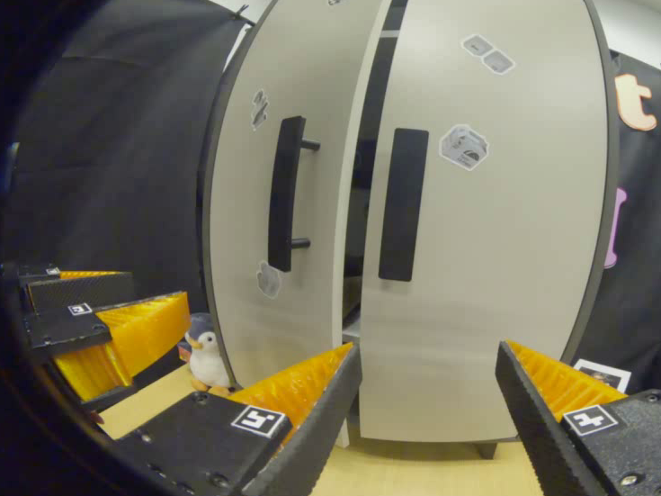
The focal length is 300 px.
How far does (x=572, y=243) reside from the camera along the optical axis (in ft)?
0.615

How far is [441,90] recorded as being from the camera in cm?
19.9

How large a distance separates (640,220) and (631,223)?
3.7cm

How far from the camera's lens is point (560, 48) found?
144 mm

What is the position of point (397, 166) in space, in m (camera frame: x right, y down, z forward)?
(0.052, -0.075, 0.221)

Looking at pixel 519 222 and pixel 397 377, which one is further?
pixel 397 377

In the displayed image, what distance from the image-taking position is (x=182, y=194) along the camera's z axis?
0.697 meters

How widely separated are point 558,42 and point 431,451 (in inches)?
29.60

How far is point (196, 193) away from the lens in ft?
2.299

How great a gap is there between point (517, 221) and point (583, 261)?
0.083m

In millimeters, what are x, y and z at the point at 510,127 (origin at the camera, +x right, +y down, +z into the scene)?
(146, -120, 188)

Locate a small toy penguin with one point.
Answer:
[208,352]

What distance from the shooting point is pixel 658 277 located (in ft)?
1.462

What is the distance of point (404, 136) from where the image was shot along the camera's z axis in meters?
0.214

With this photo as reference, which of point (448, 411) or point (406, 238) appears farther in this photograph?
point (448, 411)

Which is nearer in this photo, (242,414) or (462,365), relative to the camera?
(242,414)

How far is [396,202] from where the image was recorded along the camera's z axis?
0.228m

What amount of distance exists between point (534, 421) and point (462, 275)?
0.179 meters
